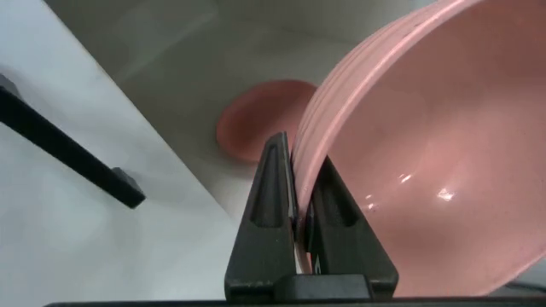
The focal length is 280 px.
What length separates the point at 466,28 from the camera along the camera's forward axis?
0.376ft

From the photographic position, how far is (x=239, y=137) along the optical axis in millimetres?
409

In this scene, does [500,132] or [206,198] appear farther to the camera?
[206,198]

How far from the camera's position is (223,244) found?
31.0 cm

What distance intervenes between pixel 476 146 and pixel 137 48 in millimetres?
717

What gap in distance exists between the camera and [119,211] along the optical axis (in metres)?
0.189

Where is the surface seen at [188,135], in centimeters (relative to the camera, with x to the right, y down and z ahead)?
(-13.7, -3.6, 45.3)

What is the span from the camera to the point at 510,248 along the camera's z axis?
5.70 inches

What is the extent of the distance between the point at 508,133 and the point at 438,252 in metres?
0.073

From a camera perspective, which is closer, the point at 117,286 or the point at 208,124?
the point at 117,286

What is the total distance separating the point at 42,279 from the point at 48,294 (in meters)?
0.016

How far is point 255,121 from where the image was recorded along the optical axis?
1.392ft

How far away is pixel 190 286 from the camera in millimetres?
301

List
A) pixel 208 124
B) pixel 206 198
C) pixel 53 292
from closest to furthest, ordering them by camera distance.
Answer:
pixel 53 292
pixel 206 198
pixel 208 124

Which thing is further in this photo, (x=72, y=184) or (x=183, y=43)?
(x=183, y=43)

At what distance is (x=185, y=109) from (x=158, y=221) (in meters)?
0.314

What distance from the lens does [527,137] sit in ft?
0.466

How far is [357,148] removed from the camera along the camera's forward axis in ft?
0.476

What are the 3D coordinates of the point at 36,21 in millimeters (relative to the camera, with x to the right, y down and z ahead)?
(-100, -58, 118)

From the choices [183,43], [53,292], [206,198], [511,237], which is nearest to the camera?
[511,237]

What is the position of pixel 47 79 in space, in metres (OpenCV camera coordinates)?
(-0.105, -0.036, 0.129)

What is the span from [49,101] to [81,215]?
0.074 metres
